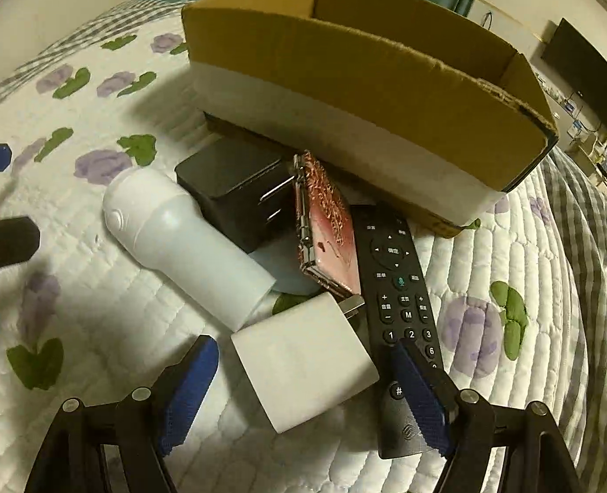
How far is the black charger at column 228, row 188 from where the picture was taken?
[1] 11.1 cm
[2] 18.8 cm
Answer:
1
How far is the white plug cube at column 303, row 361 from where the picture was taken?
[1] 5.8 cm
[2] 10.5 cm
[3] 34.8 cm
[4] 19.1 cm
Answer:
2
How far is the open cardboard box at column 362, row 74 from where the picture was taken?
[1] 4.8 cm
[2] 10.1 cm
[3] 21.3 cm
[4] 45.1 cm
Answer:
2
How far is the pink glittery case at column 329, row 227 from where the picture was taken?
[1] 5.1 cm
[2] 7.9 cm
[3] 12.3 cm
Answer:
3
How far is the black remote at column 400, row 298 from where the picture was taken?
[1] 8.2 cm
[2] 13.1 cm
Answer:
2
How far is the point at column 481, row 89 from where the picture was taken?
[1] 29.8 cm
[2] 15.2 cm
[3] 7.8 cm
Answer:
3
